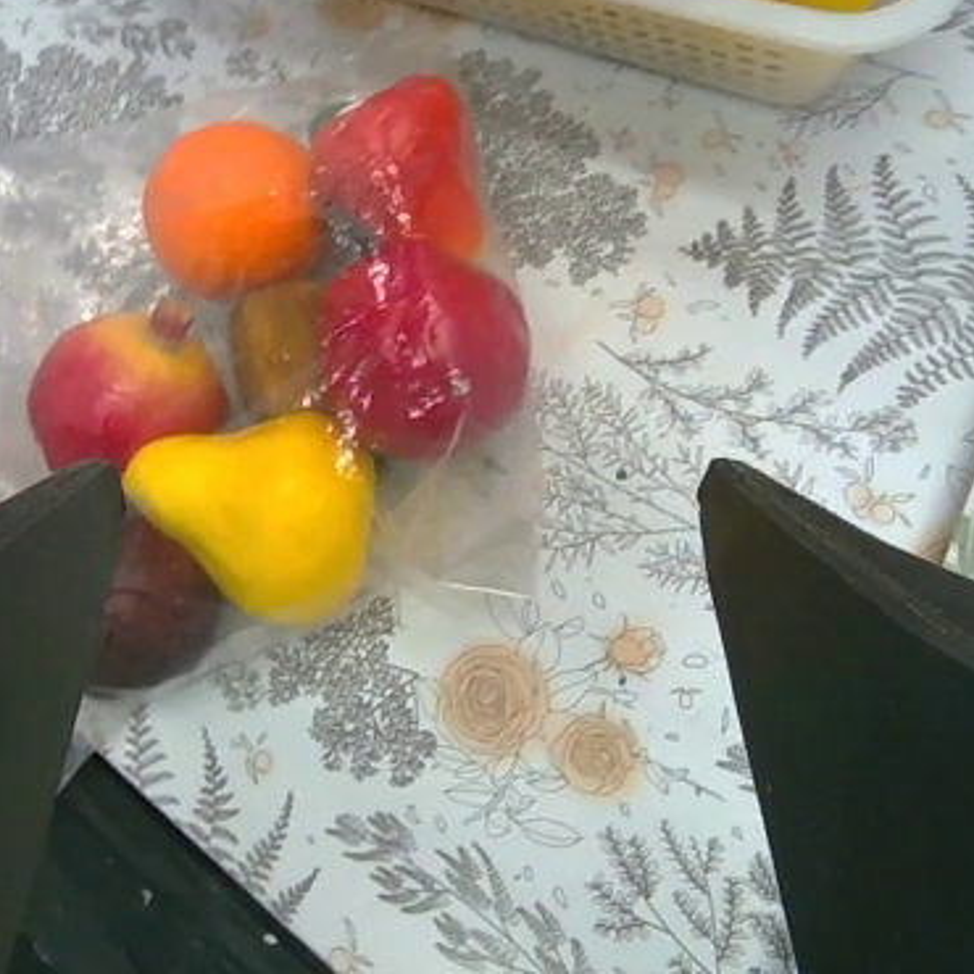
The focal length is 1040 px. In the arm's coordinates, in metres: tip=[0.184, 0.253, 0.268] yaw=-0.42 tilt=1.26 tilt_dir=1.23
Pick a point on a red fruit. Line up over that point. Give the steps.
Red fruit: at (425, 330)
Spot straight below the gripper: (579, 653)
Gap right in the image: about -0.037 m
Gap up in the image: about 0.094 m
Image right, in the arm's axes = (cos(yaw), sin(yaw)) = (cos(-0.42), sin(-0.42)) = (0.913, -0.408)
Image up, in the arm's axes = (-sin(yaw), cos(yaw)) = (0.408, 0.913)
Move = gap right * image right + gap up * image up = -0.037 * (0.913, -0.408) + 0.094 * (0.408, 0.913) = (0.005, 0.101) m
New position = tip + move = (0.184, 0.253) + (0.005, 0.101) = (0.189, 0.354) m
Length of the move = sqrt(0.005^2 + 0.101^2) = 0.101 m
Lined up before the move (within 0.02 m)? 0.101 >= 0.02, so no
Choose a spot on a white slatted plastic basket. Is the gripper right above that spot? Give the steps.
White slatted plastic basket: at (746, 32)
Spot straight below the gripper: (579, 653)
Gap right in the image: about 0.074 m
Gap up in the image: about 0.183 m
Image right, in the arm's axes = (cos(yaw), sin(yaw)) = (cos(-0.42), sin(-0.42)) = (0.913, -0.408)
Image up, in the arm's axes = (-sin(yaw), cos(yaw)) = (0.408, 0.913)
Move = gap right * image right + gap up * image up = 0.074 * (0.913, -0.408) + 0.183 * (0.408, 0.913) = (0.142, 0.137) m
New position = tip + move = (0.184, 0.253) + (0.142, 0.137) = (0.326, 0.390) m
Length of the move = sqrt(0.142^2 + 0.137^2) = 0.197 m
Lined up (within 0.02 m)? 0.197 >= 0.02, so no
